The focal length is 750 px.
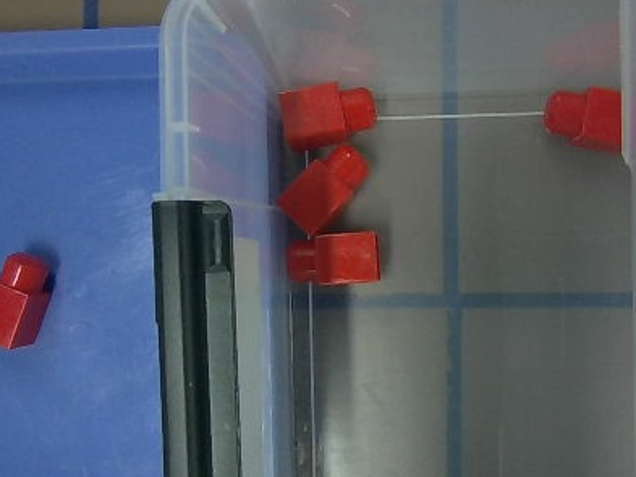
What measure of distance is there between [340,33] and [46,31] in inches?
8.32

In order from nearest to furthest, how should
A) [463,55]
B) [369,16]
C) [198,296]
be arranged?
[198,296], [369,16], [463,55]

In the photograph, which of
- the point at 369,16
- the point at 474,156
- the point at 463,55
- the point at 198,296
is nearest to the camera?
the point at 198,296

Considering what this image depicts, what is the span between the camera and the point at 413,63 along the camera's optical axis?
430 mm

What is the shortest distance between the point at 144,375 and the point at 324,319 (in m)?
0.125

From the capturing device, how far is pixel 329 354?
1.592 ft

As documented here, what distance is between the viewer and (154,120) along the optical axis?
50.2cm

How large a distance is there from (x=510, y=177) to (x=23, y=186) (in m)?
0.320

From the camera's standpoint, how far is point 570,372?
0.471 metres

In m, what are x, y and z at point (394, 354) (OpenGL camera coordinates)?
(0.049, -0.076, -0.482)

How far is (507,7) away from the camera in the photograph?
0.350m

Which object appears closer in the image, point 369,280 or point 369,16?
point 369,16

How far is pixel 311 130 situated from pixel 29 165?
7.65 inches

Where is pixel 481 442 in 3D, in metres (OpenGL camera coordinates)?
(0.105, -0.132, -0.475)

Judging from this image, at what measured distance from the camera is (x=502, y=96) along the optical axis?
1.566 feet

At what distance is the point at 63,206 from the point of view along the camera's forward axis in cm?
50.7

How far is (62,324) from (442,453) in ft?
0.867

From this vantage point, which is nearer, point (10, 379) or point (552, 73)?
point (552, 73)

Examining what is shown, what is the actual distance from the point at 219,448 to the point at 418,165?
238 millimetres

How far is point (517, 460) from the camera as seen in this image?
1.550 ft

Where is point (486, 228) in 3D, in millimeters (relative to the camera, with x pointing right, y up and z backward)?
(108, 6, -478)

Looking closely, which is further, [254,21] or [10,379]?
[10,379]

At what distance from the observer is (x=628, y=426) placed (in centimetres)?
46.6
